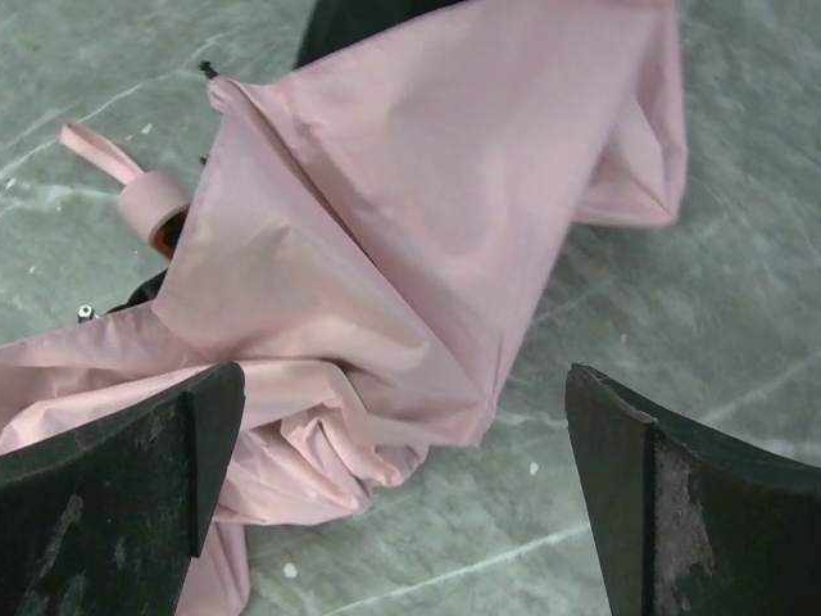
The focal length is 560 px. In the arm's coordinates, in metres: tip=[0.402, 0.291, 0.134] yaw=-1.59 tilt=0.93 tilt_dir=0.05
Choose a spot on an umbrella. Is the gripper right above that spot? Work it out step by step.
Umbrella: at (384, 193)
Where the gripper would land: (410, 371)
Error right in the image ≈ -0.006 m
Error up in the image ≈ 0.051 m
Image right, in the arm's axes = (cos(yaw), sin(yaw)) = (cos(-1.59), sin(-1.59)) = (-0.019, -1.000)
Image up, in the arm's axes = (-sin(yaw), cos(yaw)) = (1.000, -0.019)
Move = error right · image right + error up · image up = -0.006 · (-0.019, -1.000) + 0.051 · (1.000, -0.019) = (0.051, 0.005) m
New position = tip + move = (0.402, 0.291) + (0.051, 0.005) = (0.453, 0.296) m
Distance to move = √(0.051² + 0.005²) = 0.051 m
Lined up (within 0.02 m)? 0.051 ≥ 0.02, so no
